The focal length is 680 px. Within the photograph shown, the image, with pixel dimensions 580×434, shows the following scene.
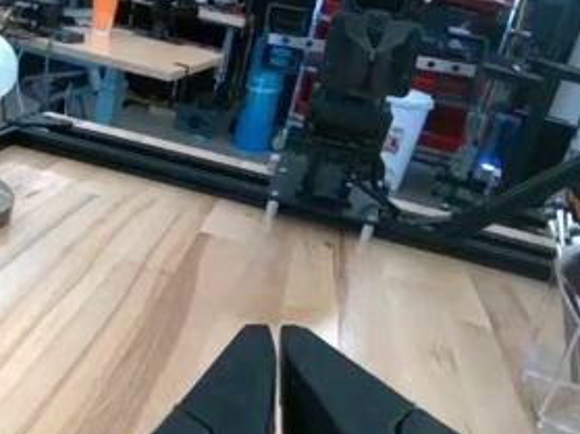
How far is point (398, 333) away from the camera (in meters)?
0.549

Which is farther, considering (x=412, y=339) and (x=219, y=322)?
(x=412, y=339)

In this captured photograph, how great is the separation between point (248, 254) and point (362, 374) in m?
0.541

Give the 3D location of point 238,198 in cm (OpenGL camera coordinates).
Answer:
(-6.0, 2.1, -76.1)

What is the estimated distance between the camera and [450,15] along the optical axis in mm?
3981

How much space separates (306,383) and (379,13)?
53.8 centimetres

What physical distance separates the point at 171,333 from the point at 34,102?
7.020ft

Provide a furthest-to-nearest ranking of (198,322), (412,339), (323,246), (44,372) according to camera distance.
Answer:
1. (323,246)
2. (412,339)
3. (198,322)
4. (44,372)

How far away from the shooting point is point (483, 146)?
3991 millimetres

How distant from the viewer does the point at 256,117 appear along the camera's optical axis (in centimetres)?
378.8

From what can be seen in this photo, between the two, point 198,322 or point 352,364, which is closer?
point 352,364

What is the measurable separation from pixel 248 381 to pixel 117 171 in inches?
27.62

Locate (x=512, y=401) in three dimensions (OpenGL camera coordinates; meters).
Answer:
(0.157, -0.132, -0.492)

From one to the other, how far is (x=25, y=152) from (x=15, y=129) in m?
0.036

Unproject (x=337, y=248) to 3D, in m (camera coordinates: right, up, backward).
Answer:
(0.047, -0.032, -0.696)

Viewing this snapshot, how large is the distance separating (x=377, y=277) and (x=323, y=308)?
11.0 centimetres

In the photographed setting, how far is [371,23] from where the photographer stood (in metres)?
0.571

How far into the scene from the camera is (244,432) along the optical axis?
0.068 meters

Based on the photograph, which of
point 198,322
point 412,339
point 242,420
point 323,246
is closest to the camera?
point 242,420

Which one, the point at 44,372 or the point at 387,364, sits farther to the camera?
the point at 387,364

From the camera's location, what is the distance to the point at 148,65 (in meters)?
1.925

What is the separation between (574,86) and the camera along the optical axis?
3899 mm

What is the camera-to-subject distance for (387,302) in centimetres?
60.3
